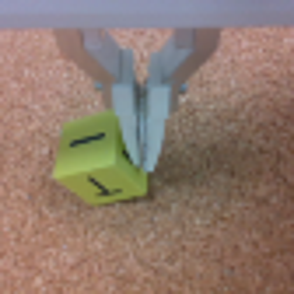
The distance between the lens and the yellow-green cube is 19 cm.
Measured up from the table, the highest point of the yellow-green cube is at 4 cm.
